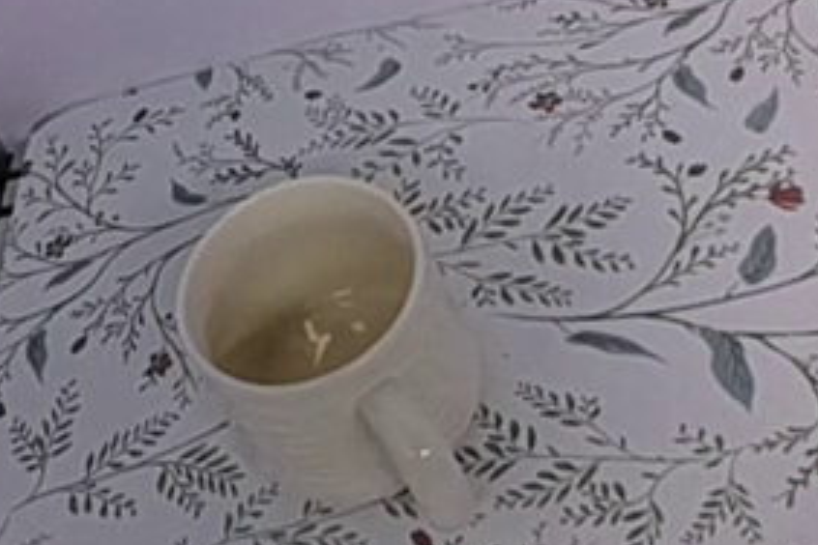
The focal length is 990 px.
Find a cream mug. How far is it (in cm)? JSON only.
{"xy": [320, 317], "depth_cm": 39.8}
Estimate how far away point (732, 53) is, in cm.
46.5
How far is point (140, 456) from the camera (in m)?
0.41
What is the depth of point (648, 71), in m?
0.47
